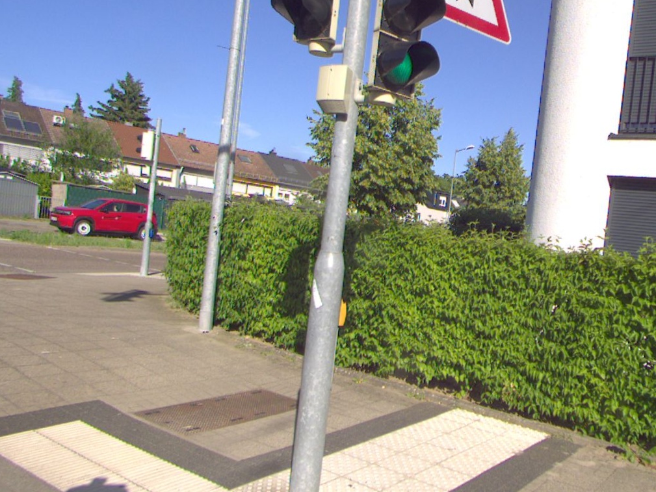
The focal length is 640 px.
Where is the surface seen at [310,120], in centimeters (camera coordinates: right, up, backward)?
(-50, 398, -2172)

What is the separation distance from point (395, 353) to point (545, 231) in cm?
378

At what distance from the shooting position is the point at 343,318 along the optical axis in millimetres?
3511

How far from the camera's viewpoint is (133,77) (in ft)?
270

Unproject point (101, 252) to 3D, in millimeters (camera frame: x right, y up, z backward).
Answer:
(-6789, -213, -21406)

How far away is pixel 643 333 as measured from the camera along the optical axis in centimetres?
462

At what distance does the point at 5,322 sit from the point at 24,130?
51.5 metres

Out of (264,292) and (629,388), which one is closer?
(629,388)

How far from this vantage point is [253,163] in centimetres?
6802

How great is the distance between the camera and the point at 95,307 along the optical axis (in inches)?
354

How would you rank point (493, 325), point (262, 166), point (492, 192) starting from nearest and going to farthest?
point (493, 325) < point (492, 192) < point (262, 166)

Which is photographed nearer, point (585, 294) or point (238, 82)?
point (585, 294)

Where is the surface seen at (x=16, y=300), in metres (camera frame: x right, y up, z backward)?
(-3.91, -0.68, -9.13)

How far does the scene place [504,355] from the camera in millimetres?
5326

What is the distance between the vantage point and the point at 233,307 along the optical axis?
26.1 ft

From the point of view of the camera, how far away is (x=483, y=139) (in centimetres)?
3025

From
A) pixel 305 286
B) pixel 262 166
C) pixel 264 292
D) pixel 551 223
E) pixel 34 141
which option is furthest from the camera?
pixel 262 166

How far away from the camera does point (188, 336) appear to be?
24.8ft

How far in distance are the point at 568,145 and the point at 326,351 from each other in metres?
4.45

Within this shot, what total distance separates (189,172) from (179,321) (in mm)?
54972

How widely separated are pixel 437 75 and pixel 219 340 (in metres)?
5.03

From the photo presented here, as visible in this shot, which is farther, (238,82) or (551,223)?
(551,223)

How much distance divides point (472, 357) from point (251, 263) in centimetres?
319
